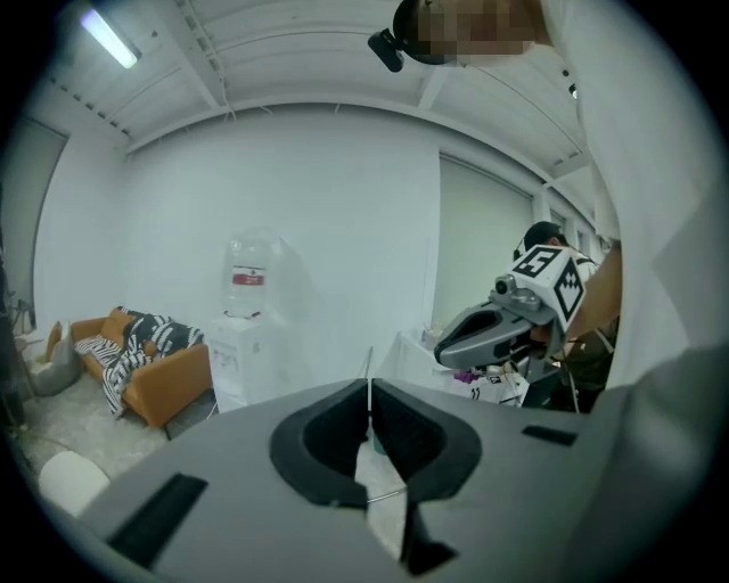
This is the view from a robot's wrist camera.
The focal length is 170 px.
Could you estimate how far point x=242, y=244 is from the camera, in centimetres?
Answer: 83.8
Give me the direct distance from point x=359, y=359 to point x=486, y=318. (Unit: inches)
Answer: 46.8
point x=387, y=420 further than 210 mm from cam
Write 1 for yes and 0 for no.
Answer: 0
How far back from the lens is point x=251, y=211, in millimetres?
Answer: 1140
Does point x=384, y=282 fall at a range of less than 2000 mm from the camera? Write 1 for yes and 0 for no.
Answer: 1
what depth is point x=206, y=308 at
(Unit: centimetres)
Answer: 110.6
